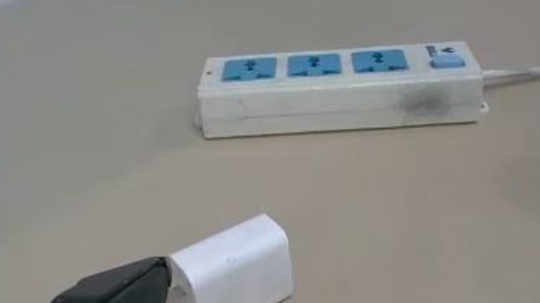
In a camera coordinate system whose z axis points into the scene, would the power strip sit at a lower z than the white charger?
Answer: no
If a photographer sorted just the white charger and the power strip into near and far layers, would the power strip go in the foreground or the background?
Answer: the background
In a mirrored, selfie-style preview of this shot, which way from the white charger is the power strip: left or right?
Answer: left
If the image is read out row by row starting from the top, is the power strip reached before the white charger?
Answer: yes
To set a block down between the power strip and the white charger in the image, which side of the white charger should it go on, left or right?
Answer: right
